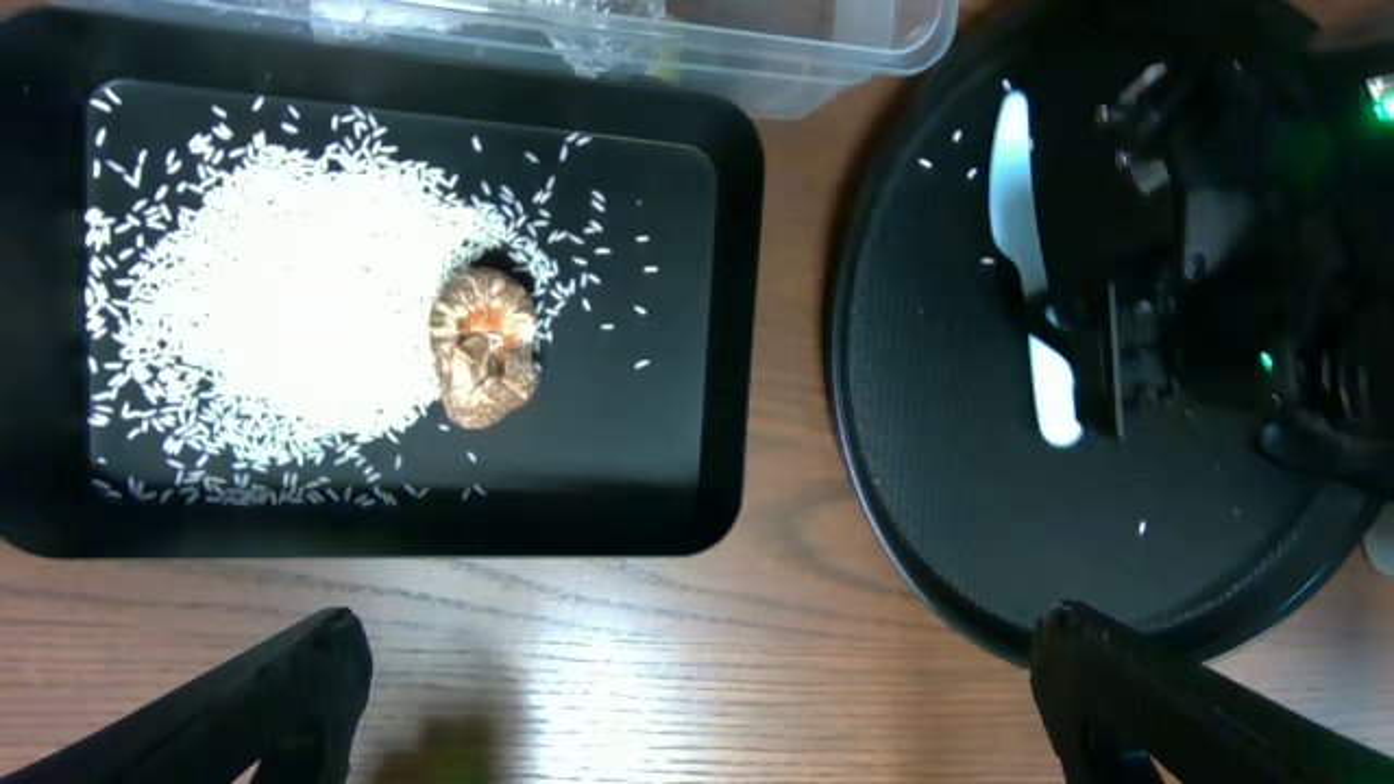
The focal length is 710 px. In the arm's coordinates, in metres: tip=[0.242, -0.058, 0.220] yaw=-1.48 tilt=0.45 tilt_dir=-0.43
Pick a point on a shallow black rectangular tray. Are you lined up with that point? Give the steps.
Shallow black rectangular tray: at (613, 464)
Spot straight below the gripper: (583, 431)
Error right in the image ≈ 0.014 m
Error up in the image ≈ -0.015 m
Image right, in the arm's axes = (cos(yaw), sin(yaw)) = (cos(-1.48), sin(-1.48)) = (0.091, -0.996)
Image up, in the arm's axes = (-sin(yaw), cos(yaw)) = (0.996, 0.091)
Move = error right × image right + error up × image up = 0.014 × (0.091, -0.996) + (-0.015) × (0.996, 0.091) = (-0.014, -0.015) m
Goal = tip + move = (0.242, -0.058) + (-0.014, -0.015) = (0.228, -0.073) m
Distance to move = √((-0.014)² + (-0.015)²) = 0.021 m
Lined up (within 0.02 m)? 0.021 ≥ 0.02, so no
